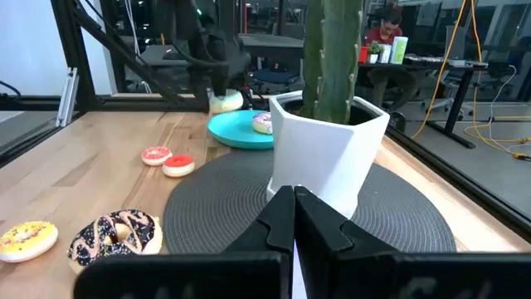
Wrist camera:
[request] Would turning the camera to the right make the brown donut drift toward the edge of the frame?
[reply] Yes
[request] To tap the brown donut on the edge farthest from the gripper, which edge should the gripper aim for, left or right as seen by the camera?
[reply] Left
